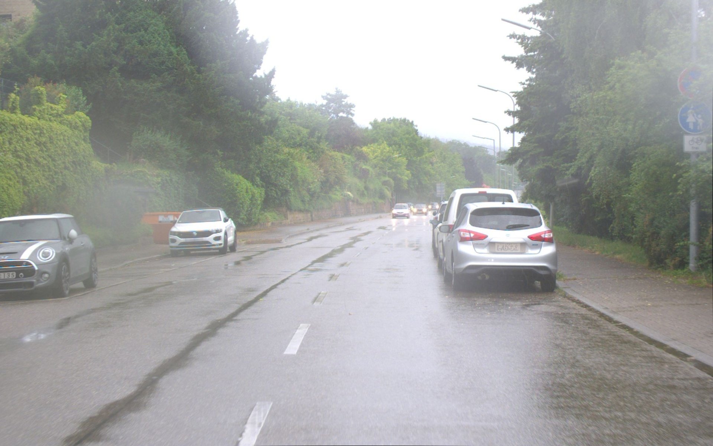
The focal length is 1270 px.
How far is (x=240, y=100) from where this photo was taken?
64137mm

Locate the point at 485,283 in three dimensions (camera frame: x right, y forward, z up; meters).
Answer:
(2.17, 21.08, -1.06)

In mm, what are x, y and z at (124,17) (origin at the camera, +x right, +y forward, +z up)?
(-11050, 61228, 9602)

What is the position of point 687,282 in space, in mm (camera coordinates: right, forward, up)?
(5591, 21322, -1060)

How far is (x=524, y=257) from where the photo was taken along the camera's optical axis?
21.0 metres

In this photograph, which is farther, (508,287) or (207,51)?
(207,51)

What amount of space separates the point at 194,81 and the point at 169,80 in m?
2.53

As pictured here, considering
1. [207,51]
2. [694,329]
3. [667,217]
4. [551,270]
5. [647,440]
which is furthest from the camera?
[207,51]

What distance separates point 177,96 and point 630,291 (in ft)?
146

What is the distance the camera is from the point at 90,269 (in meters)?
22.6

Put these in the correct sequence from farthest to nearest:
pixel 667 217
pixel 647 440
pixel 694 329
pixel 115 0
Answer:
pixel 115 0 > pixel 667 217 > pixel 694 329 > pixel 647 440

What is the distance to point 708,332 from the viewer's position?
14.5 meters

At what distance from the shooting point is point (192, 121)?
211 feet

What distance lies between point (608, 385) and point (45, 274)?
41.5 feet

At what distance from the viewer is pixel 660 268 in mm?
24469

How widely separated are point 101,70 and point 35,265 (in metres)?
41.2

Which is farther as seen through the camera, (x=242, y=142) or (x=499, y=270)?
(x=242, y=142)

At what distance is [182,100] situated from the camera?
6231 centimetres

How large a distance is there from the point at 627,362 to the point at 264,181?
2232 inches

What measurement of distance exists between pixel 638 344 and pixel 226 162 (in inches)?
2016

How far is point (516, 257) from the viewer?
2100 cm

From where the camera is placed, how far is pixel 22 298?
2085 centimetres

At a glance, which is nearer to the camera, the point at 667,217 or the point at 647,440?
the point at 647,440
